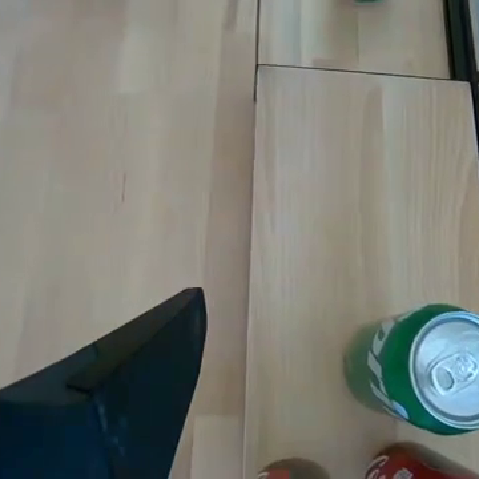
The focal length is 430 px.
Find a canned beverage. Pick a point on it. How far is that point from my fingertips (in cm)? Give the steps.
Where the fingertips would meet: pixel (339, 313), depth ≈ 10.9 cm
Canned beverage: pixel (419, 365), depth ≈ 20.6 cm
Ahead = object depth - fingertip depth = 20.6 - 10.9 = 9.7 cm
Right of the fingertips ≈ 4.8 cm
Down from the fingertips ≈ 4.2 cm
Distance = sqrt(ahead^2 + right^2 + down^2) = sqrt(9.7^2 + 4.8^2 + 4.2^2) = 11.6 cm
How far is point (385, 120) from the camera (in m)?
0.380
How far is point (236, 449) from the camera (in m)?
0.339
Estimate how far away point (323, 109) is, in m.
0.376
